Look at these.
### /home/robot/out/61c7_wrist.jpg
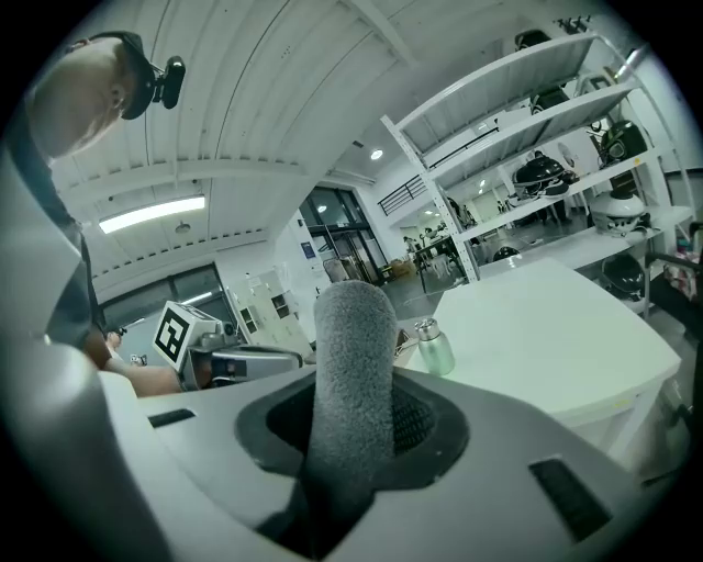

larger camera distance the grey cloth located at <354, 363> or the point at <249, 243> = the point at <249, 243>
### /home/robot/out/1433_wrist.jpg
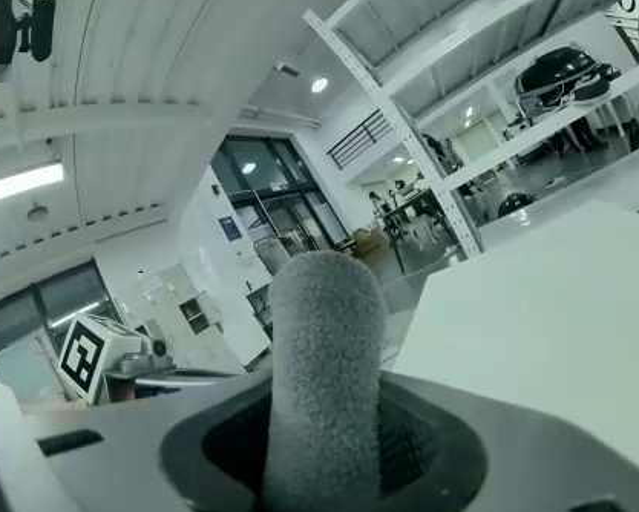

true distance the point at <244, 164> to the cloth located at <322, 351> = 19 feet
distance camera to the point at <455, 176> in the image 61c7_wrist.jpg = 3 feet
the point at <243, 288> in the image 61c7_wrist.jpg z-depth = 8 feet
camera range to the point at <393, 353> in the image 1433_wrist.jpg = 6 feet
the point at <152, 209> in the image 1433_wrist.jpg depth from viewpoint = 10 feet
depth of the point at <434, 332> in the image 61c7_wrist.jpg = 1 foot
